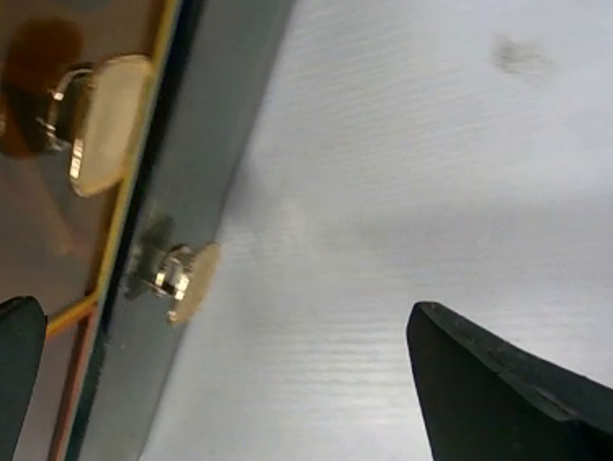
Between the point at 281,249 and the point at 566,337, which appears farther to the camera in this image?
the point at 281,249

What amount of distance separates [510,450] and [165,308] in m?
0.214

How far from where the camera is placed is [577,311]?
26.3cm

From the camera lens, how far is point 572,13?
0.232 m

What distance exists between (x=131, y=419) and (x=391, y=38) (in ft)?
0.721

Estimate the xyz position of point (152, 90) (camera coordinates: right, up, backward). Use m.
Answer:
(-0.045, 0.041, -0.186)

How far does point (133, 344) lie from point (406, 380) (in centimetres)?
12.5

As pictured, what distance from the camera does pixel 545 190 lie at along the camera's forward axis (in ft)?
0.831

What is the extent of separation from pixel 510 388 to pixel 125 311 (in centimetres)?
17.9

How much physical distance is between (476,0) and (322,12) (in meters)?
0.059

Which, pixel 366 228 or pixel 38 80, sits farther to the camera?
pixel 366 228

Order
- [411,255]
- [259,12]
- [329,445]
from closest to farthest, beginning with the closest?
[259,12]
[411,255]
[329,445]

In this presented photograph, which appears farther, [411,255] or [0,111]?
[411,255]

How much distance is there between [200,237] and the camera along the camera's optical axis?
283 mm

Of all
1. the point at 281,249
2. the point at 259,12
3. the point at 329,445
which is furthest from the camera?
the point at 329,445

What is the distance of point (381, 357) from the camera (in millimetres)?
299

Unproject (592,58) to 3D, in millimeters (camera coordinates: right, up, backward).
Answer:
(100, 61, -234)

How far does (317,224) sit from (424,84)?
76 mm

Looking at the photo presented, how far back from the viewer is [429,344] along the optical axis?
0.451 feet

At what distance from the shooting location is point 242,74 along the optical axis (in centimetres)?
24.0

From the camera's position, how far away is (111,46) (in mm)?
160

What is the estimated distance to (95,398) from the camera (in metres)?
0.256

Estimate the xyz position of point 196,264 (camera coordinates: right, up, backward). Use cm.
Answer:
(-4.6, -1.4, -26.4)
